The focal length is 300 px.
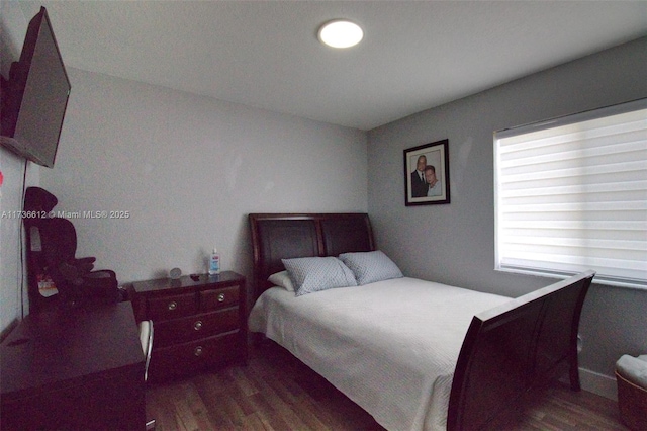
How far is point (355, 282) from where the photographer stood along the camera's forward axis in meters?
2.93

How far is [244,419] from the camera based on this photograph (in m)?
1.93

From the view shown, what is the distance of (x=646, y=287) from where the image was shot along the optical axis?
1961mm

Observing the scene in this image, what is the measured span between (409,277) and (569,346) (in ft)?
4.89

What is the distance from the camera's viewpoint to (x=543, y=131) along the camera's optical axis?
2.43m

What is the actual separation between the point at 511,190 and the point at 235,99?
2670 millimetres

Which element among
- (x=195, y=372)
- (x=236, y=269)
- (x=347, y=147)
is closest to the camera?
(x=195, y=372)

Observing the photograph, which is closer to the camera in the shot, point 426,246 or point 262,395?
point 262,395

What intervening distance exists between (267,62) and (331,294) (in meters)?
1.88

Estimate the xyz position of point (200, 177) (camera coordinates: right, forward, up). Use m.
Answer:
(-1.13, 2.80, 0.35)

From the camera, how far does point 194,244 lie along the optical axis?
2.76 meters

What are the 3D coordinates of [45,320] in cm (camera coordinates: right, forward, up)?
(-137, 149, -51)

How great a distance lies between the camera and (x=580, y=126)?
2.25m

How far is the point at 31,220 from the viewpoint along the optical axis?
1.81 metres

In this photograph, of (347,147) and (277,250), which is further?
(347,147)

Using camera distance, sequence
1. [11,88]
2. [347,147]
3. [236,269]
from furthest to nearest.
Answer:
[347,147]
[236,269]
[11,88]

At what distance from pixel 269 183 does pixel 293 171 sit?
0.33 m

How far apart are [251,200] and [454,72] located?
214 centimetres

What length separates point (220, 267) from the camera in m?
2.91

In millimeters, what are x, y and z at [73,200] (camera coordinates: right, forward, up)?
(-1853, 2242, 109)

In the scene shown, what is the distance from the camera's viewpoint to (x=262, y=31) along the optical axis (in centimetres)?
184

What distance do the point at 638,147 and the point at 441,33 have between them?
152cm

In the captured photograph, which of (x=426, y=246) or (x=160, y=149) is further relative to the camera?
(x=426, y=246)
